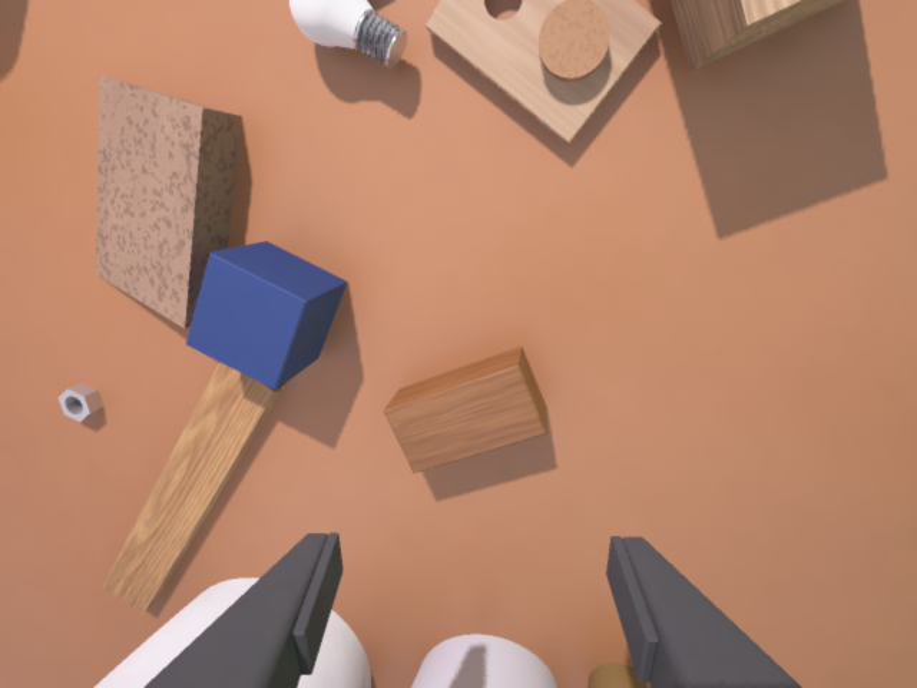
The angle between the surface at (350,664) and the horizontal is 81 deg.
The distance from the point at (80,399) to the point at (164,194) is 12.5 cm.
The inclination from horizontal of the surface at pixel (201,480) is 0 deg.
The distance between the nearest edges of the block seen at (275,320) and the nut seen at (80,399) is 9.8 cm.
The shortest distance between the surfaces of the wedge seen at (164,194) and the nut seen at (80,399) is 6.2 cm.
